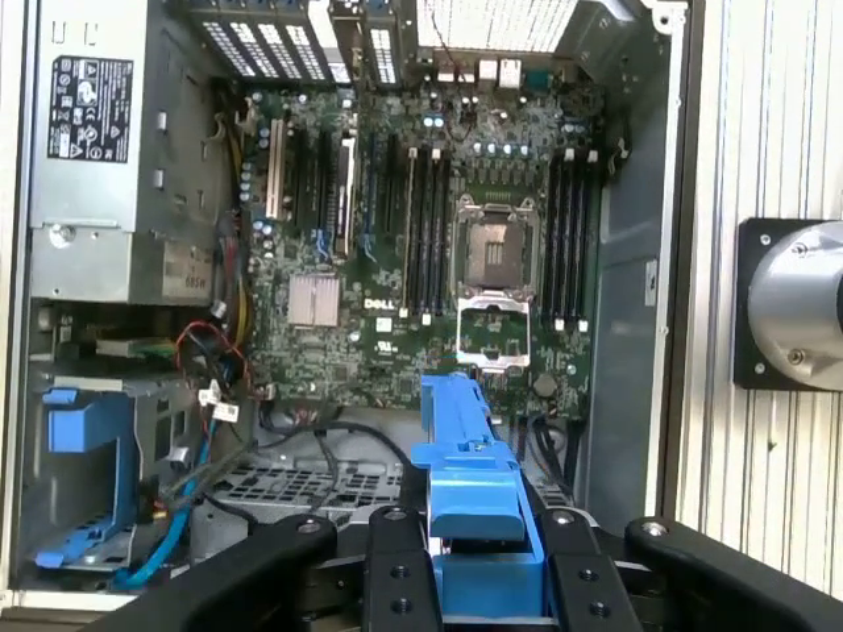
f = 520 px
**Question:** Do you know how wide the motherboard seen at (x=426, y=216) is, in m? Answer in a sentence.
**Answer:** The width across the motherboard seen at (x=426, y=216) works out to 0.307 m.

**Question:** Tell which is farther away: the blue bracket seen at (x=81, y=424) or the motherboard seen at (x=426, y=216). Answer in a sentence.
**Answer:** Depth comparison of the blue bracket seen at (x=81, y=424) and the motherboard seen at (x=426, y=216): the farther is the motherboard.

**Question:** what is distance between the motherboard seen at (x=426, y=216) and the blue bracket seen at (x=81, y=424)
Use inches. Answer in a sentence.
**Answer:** The estimated distance from the blue bracket seen at (x=81, y=424) to the motherboard seen at (x=426, y=216) is 11.9 in.

